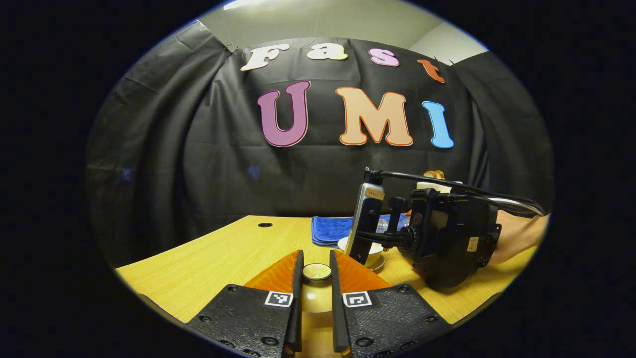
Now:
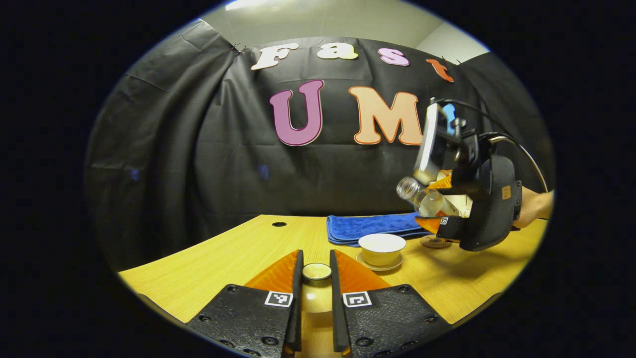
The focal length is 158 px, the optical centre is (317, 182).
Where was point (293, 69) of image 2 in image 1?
[282, 70]
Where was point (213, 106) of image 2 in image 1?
[202, 107]
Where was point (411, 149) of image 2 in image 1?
[398, 150]
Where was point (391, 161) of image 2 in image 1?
[377, 162]
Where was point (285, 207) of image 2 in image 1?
[272, 207]
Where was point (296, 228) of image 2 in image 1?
[282, 229]
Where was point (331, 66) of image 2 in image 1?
[320, 66]
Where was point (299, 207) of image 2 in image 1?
[285, 207]
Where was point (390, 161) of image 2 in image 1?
[376, 162]
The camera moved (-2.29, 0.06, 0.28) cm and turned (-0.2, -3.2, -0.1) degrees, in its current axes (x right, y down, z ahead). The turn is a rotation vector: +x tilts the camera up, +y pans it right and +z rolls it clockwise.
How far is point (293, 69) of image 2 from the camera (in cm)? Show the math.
In image 1: (282, 70)
Lens distortion: too large to triangulate
Depth ≈ 63.3 cm
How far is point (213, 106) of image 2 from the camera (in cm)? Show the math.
In image 1: (202, 107)
Lens distortion: too large to triangulate
Depth ≈ 55.0 cm
